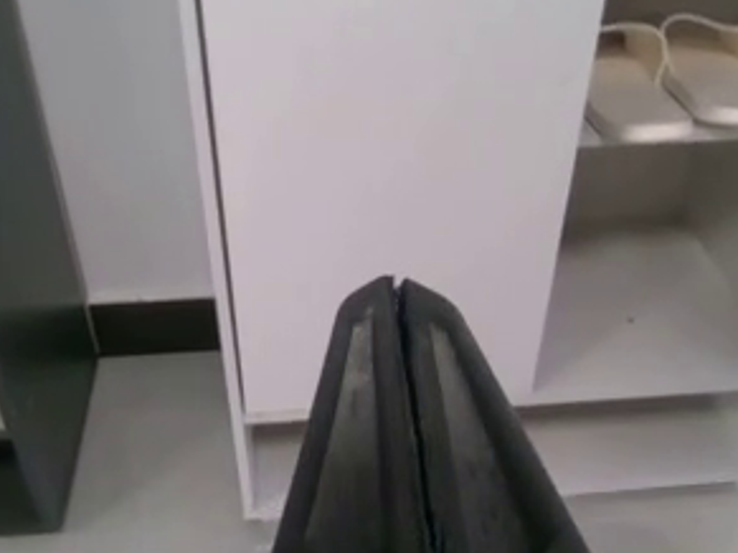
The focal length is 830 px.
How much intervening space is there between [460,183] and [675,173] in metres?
0.394

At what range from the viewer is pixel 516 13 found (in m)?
0.486

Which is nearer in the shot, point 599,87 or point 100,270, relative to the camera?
point 599,87

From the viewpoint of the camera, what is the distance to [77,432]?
78.9cm

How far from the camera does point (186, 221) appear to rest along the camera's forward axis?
833 millimetres

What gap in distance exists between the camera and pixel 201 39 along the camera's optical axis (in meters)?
0.477

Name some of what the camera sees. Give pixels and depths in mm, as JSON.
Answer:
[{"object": "closed door", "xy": [394, 82], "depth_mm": 501}]

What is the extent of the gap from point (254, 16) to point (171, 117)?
0.324 meters

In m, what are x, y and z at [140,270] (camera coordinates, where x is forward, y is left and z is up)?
(0.859, 0.240, 0.006)

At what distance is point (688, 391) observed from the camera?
677mm

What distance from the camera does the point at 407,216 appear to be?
0.556 metres

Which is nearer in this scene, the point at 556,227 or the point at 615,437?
the point at 556,227

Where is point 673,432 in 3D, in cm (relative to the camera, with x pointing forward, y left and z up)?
(75.5, -27.6, -14.3)

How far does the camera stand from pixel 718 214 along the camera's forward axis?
798 mm

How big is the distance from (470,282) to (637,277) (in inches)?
10.64

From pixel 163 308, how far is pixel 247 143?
1.356 ft

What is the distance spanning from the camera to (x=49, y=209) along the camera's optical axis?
76.1 cm
